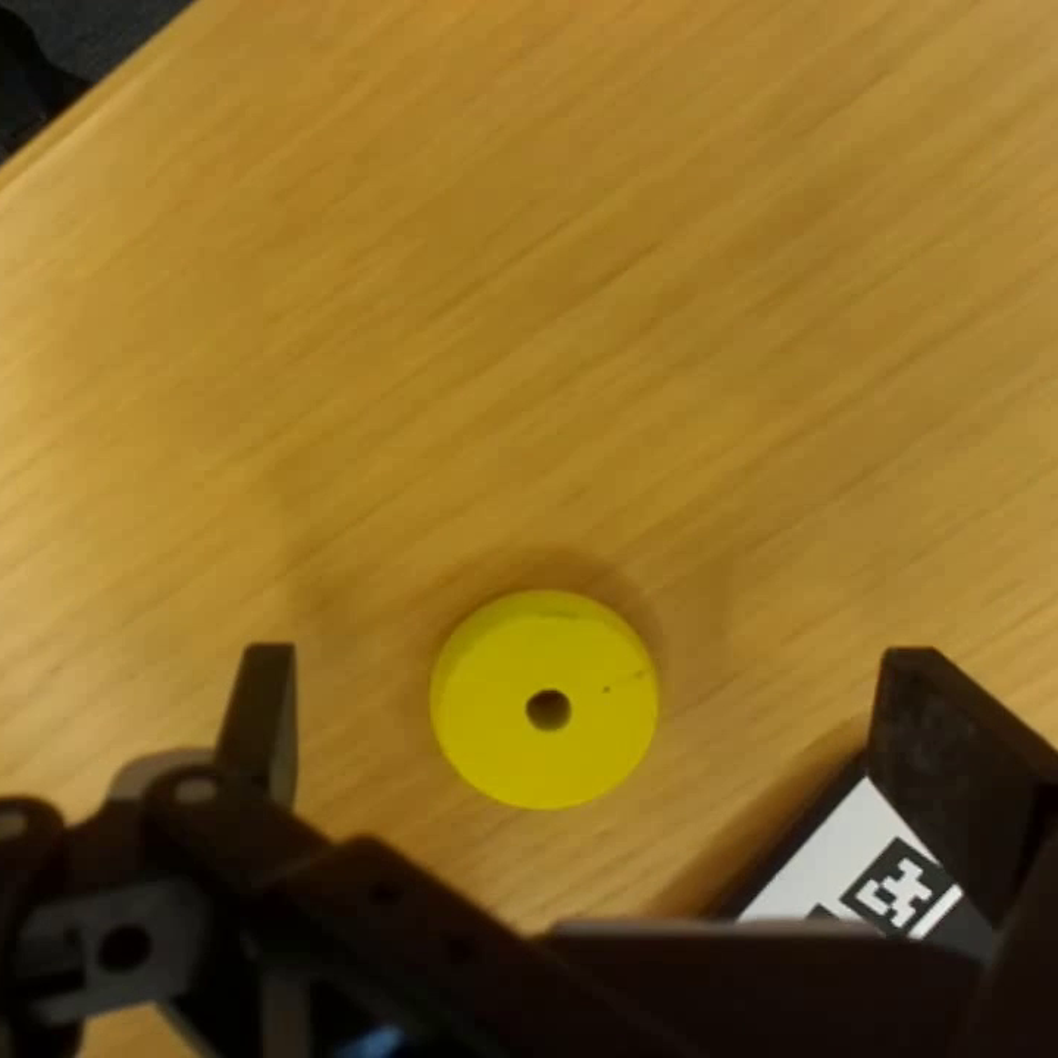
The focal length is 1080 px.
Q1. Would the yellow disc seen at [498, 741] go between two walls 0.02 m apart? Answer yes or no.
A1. no

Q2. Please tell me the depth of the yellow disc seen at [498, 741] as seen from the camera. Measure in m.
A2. 0.174 m

